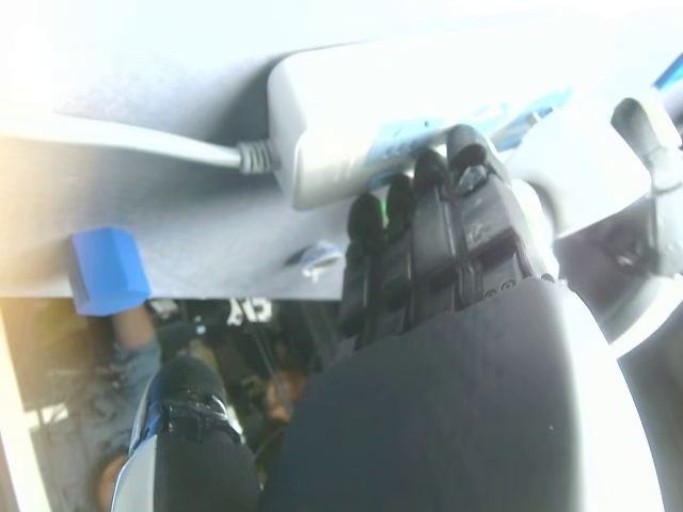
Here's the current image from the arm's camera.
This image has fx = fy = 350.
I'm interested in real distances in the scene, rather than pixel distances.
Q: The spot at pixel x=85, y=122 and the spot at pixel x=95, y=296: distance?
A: 3.3 in
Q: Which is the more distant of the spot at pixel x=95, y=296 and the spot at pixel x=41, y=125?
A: the spot at pixel x=95, y=296
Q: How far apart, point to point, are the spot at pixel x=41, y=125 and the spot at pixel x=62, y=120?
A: 0.2 in
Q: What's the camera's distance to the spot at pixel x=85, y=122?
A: 4.3 in
